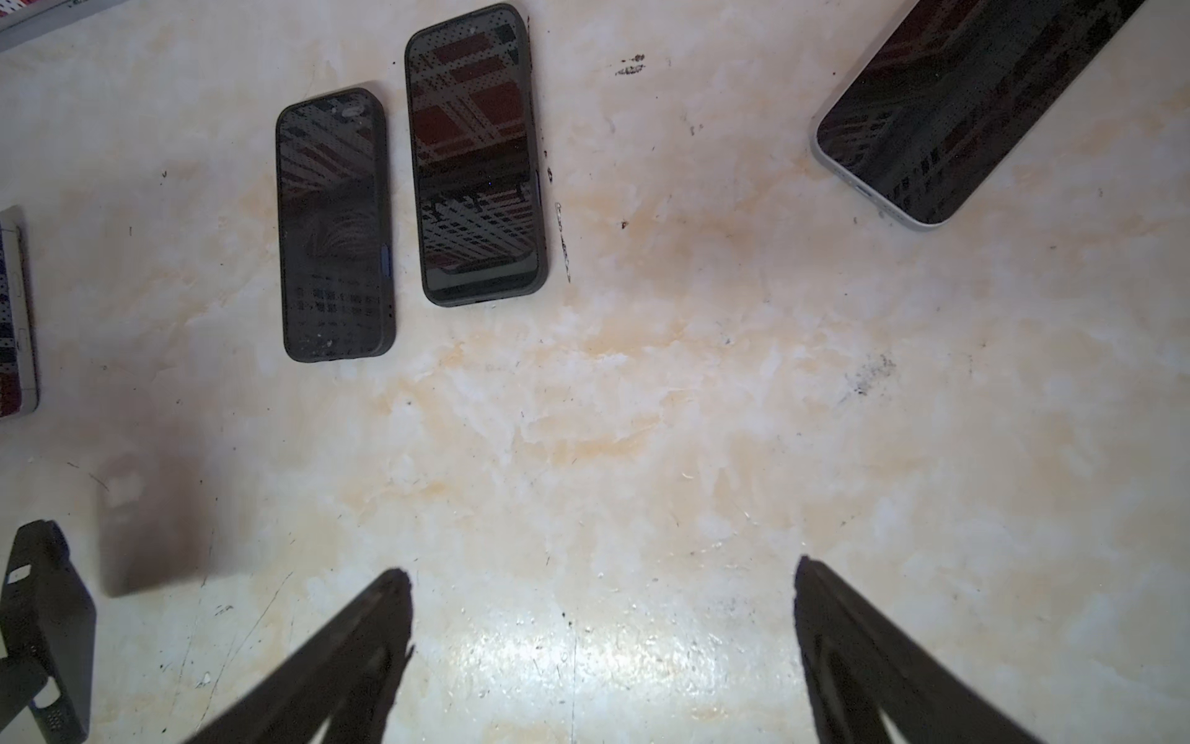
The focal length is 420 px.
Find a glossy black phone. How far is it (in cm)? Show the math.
Pixel: (332, 130)
Edges: (329, 95), (340, 358)
Size in the image = sqrt((340 - 329)^2 + (358 - 95)^2) = 263 px
Actual size ≈ 15.0 cm
Depth = focal length * actual size / size in the image = 420 * 15.0 / 263 = 24.0 cm
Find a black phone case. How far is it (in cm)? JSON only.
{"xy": [530, 287], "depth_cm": 22.4}
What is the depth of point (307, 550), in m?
0.258
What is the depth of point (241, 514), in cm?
27.1
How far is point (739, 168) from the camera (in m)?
0.209
